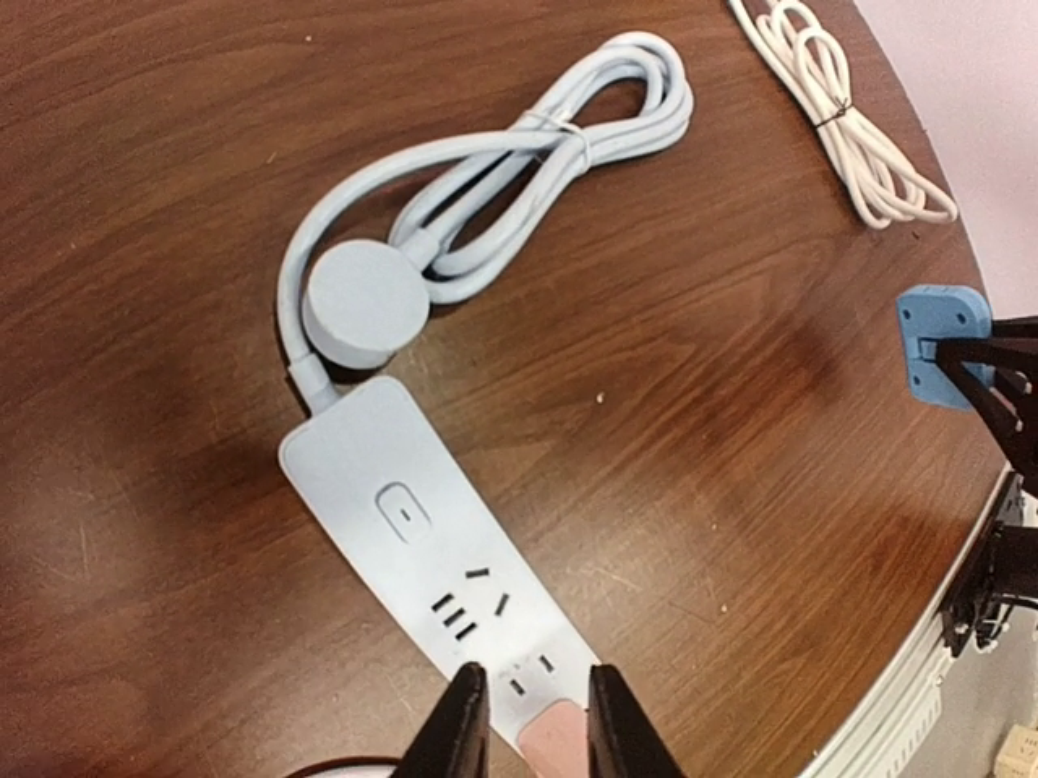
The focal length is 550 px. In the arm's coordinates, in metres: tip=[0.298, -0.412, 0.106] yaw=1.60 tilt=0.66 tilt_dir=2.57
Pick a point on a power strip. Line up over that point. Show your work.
Power strip: pixel (425, 559)
Going straight down, the gripper lands at: (445, 600)
Gap right in the image ≈ -0.006 m
Gap up in the image ≈ 0.013 m
Image right, in the arm's axes = (cos(yaw), sin(yaw)) = (cos(1.60), sin(1.60)) = (-0.029, 1.000)
Image up, in the arm's axes = (-sin(yaw), cos(yaw)) = (-1.000, -0.029)
Move = gap right · image right + gap up · image up = -0.006 · (-0.029, 1.000) + 0.013 · (-1.000, -0.029) = (-0.013, -0.006) m
Target = tip + move = (0.298, -0.412) + (-0.013, -0.006) = (0.285, -0.418) m
Length of the move = √((-0.013)² + (-0.006)²) = 0.014 m
Lined up before moving (within 0.02 m)? 0.014 < 0.02, so yes
